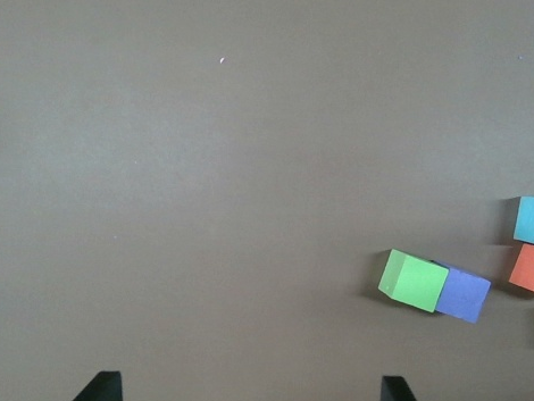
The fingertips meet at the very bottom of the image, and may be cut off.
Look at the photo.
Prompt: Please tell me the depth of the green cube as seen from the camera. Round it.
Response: 22 in

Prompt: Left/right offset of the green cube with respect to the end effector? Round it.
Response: right 7 in

